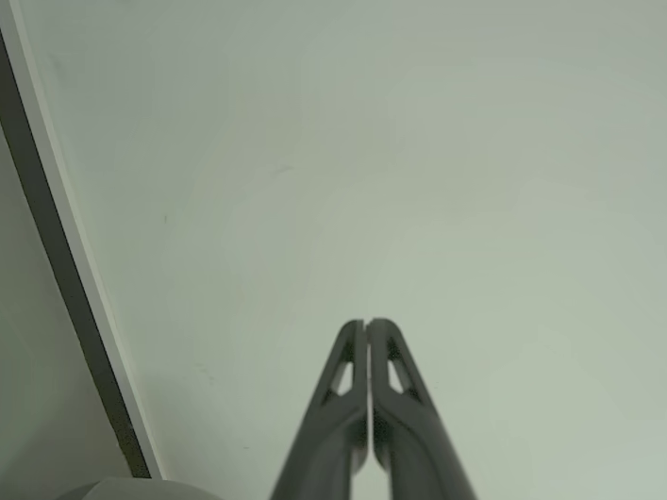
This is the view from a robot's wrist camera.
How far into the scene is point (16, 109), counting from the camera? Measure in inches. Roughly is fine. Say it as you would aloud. twenty-two inches
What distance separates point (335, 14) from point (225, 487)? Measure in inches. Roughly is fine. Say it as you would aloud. thirty-six inches
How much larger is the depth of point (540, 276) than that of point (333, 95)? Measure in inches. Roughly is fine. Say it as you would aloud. three inches
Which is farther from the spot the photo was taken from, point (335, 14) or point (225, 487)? point (225, 487)
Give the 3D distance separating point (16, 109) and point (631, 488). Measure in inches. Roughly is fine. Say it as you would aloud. forty-five inches
